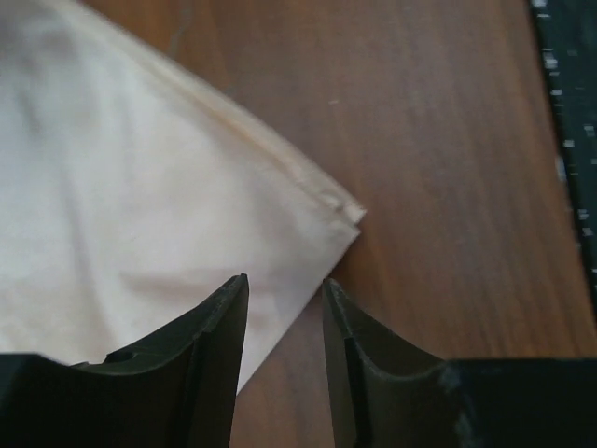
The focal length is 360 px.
Estimate the distance between the camera and the spot at (x=67, y=83). No need to be exact.
19 cm
What's the depth of the spot at (x=94, y=105) in this frame? No need to be exact.
19 cm
dist the spot at (x=94, y=105) to the spot at (x=431, y=199)? No need to be exact.
18 cm
Estimate the camera's range to the spot at (x=344, y=182). No need to be exact.
18 cm
The spot at (x=67, y=83) is how far from the spot at (x=344, y=182)? No need to be exact.
16 cm
For this image, determine the depth of the spot at (x=173, y=298). No need to be exact.
20 cm
